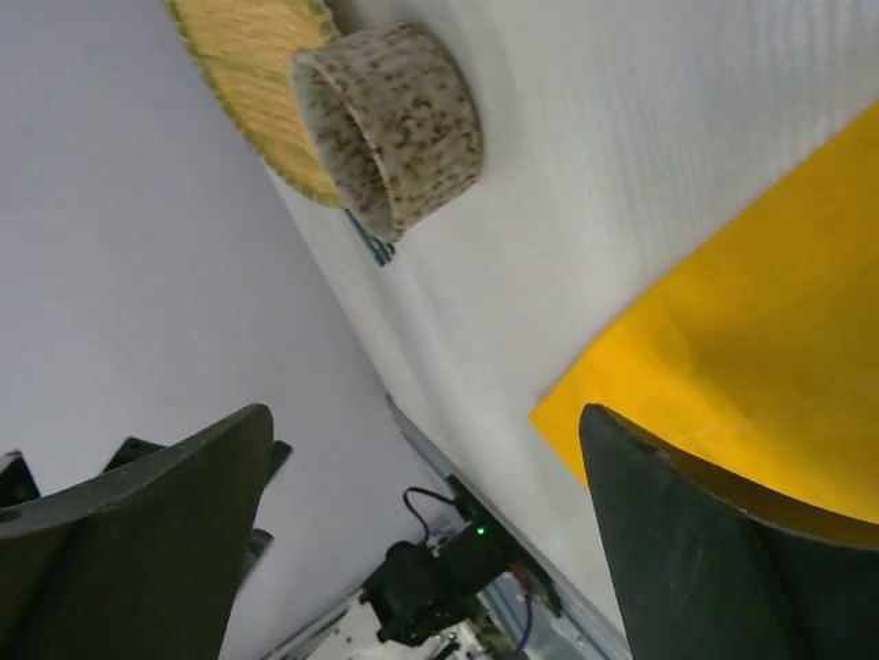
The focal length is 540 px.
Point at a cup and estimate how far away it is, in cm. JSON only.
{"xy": [392, 124], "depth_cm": 16.8}
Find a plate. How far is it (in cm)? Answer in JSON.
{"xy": [247, 54], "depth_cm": 29.9}
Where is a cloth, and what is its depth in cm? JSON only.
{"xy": [742, 399], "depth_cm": 14.2}
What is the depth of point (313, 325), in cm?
75.4
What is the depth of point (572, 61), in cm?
12.9
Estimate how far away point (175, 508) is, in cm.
8.9
